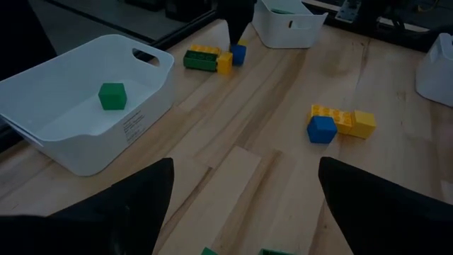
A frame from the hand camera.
Which way would you flick the small orange block at (225, 59), left or right from the camera's view, to widen its gap to the small blue cube at (321, 128)? Answer: Left
On which side should I place a label so it sits over the green block at (112, 92), right or left? Answer: Left
Scanning the photo from top to bottom, which of the small orange block at (225, 59) or the small blue cube at (321, 128) would you reach last? Answer: The small blue cube
If the image were wrongly displayed as its mirror image, which way would one look from the small blue cube at (321, 128) to find the small orange block at (225, 59), right or left? Answer: Right
